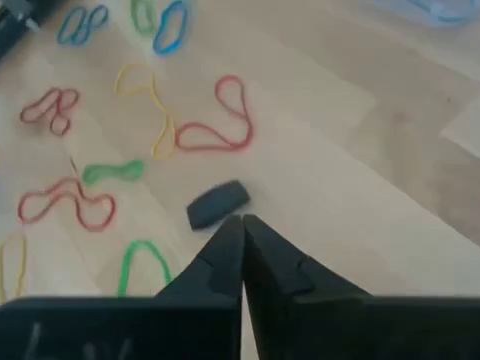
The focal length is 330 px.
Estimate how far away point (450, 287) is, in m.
0.194
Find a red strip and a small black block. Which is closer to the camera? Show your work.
Red strip: pixel (228, 146), depth ≈ 29.1 cm
Small black block: pixel (226, 198), depth ≈ 25.6 cm
Comparison: 25.6 < 29.1
Closer to the camera: small black block
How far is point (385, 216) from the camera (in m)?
0.222
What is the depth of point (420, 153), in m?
0.226
